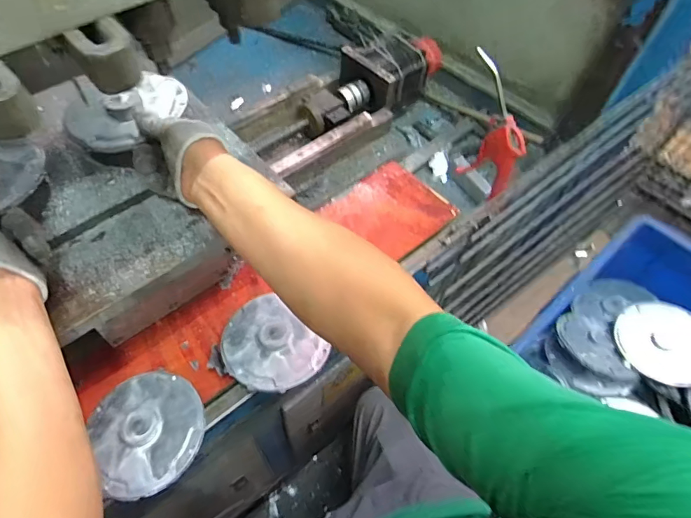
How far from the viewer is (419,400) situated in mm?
320

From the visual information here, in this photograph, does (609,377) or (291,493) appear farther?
(291,493)

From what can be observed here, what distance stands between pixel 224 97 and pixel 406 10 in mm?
422

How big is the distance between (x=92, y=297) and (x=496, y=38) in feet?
2.65

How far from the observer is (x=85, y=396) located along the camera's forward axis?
0.53m

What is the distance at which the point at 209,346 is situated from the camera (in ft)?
1.90

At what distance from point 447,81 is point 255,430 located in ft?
2.51

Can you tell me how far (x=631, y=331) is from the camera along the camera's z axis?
0.82 meters

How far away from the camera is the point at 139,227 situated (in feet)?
1.59

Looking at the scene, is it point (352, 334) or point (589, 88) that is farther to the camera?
point (589, 88)

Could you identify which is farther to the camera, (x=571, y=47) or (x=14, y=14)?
(x=571, y=47)

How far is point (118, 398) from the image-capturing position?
1.714 feet

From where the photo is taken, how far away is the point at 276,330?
1.868 feet

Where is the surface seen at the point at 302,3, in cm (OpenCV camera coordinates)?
(-10.9, -63.3, 110.2)

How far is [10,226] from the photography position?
396 mm

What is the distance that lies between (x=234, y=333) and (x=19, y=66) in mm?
384

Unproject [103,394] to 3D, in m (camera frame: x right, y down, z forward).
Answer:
(-0.301, 0.169, 0.531)

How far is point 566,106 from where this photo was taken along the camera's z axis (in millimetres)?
800

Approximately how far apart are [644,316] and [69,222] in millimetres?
906

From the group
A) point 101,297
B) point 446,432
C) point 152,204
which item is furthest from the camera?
point 152,204

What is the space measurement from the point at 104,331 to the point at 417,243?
0.45m

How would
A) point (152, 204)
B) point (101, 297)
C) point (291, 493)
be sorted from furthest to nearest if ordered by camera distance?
point (291, 493)
point (152, 204)
point (101, 297)

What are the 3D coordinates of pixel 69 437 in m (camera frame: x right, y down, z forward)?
(-0.208, 0.135, 0.320)
